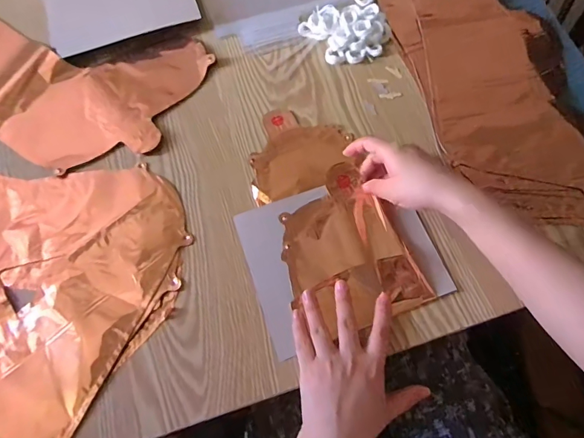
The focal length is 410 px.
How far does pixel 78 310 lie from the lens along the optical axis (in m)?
0.453

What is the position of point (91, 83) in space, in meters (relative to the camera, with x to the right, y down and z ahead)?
(-0.263, -0.179, 0.565)

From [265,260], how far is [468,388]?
30.9cm

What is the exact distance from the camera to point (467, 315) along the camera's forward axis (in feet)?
1.346

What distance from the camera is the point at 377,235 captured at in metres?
0.445

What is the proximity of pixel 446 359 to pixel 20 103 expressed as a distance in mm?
643

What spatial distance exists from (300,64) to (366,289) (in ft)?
1.030

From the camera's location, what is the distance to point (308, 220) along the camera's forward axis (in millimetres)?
456

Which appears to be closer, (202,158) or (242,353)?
(242,353)

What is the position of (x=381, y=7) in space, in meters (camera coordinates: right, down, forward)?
(0.129, -0.303, 0.578)

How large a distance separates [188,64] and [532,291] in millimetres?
491

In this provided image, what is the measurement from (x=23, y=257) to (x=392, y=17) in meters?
0.553

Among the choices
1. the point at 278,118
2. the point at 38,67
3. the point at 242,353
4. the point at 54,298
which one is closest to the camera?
the point at 242,353

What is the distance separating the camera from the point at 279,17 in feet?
1.916

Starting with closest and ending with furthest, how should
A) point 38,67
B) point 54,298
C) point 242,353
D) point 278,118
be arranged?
point 242,353, point 54,298, point 278,118, point 38,67

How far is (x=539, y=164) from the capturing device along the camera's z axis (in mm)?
464

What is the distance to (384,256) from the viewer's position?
43.8cm

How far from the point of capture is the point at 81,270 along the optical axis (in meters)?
0.471

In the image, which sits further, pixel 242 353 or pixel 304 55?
pixel 304 55

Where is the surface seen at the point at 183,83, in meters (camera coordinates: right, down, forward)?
(-0.140, -0.178, 0.551)

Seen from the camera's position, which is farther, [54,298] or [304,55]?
[304,55]

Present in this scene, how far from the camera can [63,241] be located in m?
0.487

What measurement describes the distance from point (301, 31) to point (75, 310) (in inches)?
17.49
